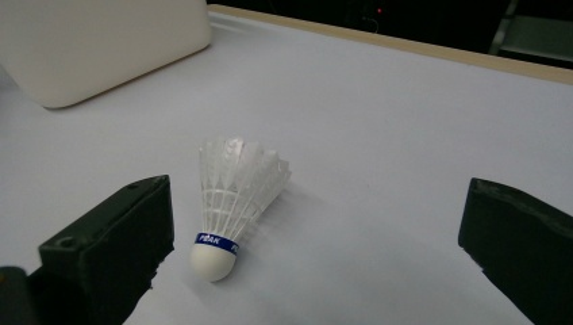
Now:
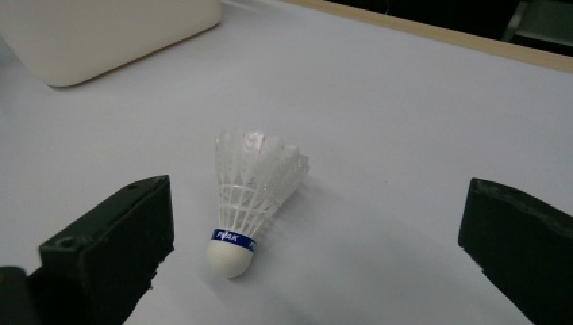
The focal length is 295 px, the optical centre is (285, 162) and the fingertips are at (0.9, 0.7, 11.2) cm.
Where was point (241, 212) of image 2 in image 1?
[223, 216]
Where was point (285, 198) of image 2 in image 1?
[268, 203]
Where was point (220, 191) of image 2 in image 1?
[203, 197]
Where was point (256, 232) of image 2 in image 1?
[238, 235]
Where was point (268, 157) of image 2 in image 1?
[248, 162]
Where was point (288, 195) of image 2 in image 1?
[270, 200]
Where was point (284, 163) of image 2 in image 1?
[264, 167]
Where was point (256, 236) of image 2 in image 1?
[239, 240]
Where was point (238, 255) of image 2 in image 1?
[221, 258]
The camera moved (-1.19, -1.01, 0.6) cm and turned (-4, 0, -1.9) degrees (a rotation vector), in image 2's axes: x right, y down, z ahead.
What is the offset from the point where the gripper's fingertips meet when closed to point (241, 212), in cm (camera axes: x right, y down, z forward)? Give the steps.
In image 1: (223, 216)
Lens distortion: small
Corrected for the turn = (223, 216) rotated by (4, 0, 1.9) degrees = (222, 193)
Disparity in x = 222 - 241 = -19 px
Pixels from centre = 222 - 285 = -63 px
Depth = (focal length * move right - pixels from centre * move ahead) / disparity = (295 * (-1.19) - (-63) * 0.6) / (-19) = (-351.05 - (-37.8)) / (-19) = -313.25 / (-19) = 16.5 cm
Right of the camera = (x - centre x) * depth / focal length = (241 - 285) * 16.5 / 295 = -2.5 cm
Down from the camera = (y - centre y) * depth / focal length = (212 - 162) * 16.5 / 295 = 2.8 cm
Offset = (right, down, depth) - fingertips = (-2.5, 2.8, 16.5) - (0.9, 0.7, 11.2) = (-3.4, 2.1, 5.3) cm
Is that point where the fingertips would close? no
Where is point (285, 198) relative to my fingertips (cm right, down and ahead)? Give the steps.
In image 1: (268, 203)
Lens distortion: small
Corrected for the turn = (268, 203) rotated by (4, 0, 1.9) degrees = (267, 182)
Disparity in x = 267 - 285 = -18 px
Pixels from centre = 267 - 285 = -18 px
Depth = (focal length * move right - pixels from centre * move ahead) / disparity = (295 * (-1.19) - (-18) * 0.6) / (-18) = (-351.05 - (-10.8)) / (-18) = -340.25 / (-18) = 18.9 cm
Right of the camera = (x - centre x) * depth / focal length = (285 - 285) * 18.9 / 295 = 0.0 cm
Down from the camera = (y - centre y) * depth / focal length = (198 - 162) * 18.9 / 295 = 2.3 cm
Offset = (right, down, depth) - fingertips = (0.0, 2.3, 18.9) - (0.9, 0.7, 11.2) = (-0.9, 1.6, 7.7) cm
Is that point where the fingertips would close? no
